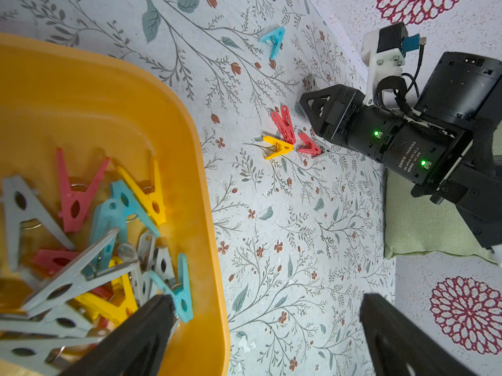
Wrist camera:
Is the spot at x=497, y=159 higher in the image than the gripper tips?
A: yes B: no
A
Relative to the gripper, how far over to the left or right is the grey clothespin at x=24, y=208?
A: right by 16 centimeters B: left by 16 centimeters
B
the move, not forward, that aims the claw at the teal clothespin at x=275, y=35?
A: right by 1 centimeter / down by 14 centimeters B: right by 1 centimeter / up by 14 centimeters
B
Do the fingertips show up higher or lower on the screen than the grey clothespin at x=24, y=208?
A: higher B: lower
B
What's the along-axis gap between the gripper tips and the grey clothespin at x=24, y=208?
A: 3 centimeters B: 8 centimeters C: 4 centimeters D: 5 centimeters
D
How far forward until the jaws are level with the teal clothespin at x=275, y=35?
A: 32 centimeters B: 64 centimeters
A
